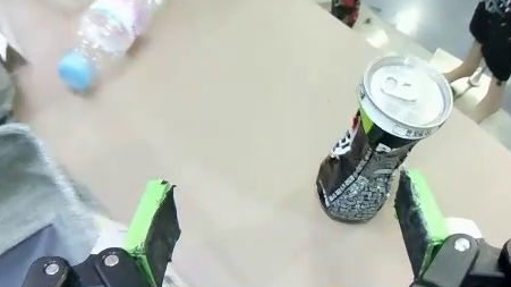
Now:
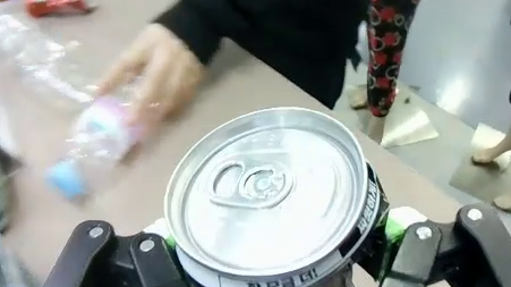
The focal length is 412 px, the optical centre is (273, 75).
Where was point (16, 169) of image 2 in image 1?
[21, 67]
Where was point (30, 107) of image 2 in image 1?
[27, 6]
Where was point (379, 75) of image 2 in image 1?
out of view
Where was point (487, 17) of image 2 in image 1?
out of view
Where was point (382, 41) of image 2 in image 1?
out of view
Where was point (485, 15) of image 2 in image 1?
out of view
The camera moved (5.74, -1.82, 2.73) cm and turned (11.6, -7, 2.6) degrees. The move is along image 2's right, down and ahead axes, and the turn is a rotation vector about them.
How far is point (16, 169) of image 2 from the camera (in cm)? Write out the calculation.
Same point in image 1: (21, 67)
Lens distortion: too large to triangulate
Estimated depth ~ 37.4 cm
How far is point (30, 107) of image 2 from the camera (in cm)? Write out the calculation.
Same point in image 1: (27, 6)
Lens distortion: too large to triangulate
Estimated depth ~ 45.6 cm
